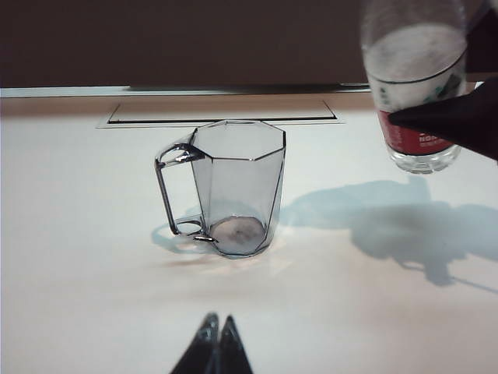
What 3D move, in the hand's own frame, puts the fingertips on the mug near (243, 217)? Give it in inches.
left by 0.1in, then down by 3.2in, then forward by 7.0in
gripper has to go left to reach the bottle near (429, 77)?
nope
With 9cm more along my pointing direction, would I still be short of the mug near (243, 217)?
yep
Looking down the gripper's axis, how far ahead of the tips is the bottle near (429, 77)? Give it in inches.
about 7.4in
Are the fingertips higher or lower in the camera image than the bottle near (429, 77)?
lower
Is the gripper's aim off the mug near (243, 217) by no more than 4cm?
nope
